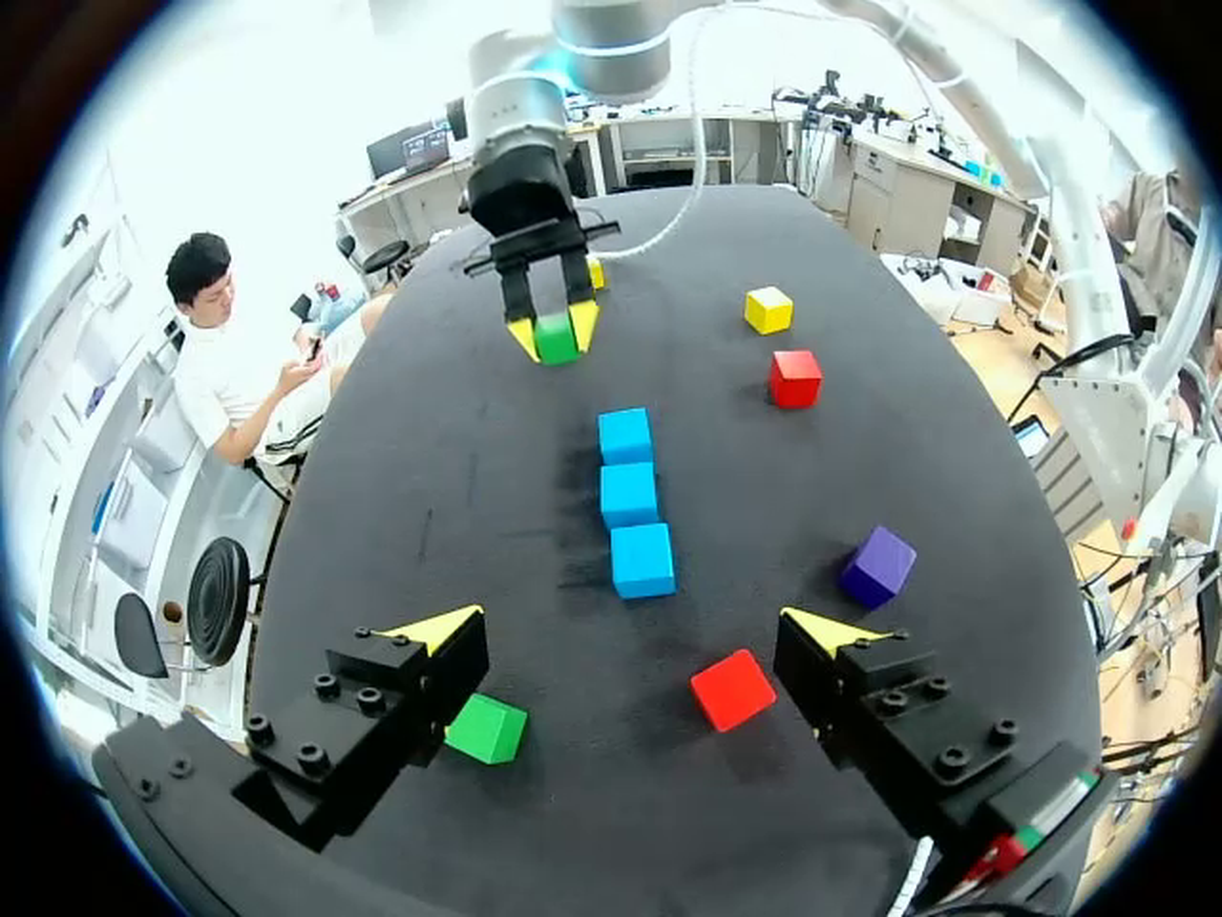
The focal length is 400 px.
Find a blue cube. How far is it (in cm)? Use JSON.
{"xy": [642, 564], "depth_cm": 19.6}
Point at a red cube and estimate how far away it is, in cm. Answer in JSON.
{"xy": [795, 381], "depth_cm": 25.9}
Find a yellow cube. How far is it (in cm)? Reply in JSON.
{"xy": [770, 310], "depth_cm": 30.8}
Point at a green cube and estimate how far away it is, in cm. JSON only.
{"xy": [485, 730], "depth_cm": 15.4}
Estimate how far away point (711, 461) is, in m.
0.26
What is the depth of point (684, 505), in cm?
24.6
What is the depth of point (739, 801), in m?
0.14
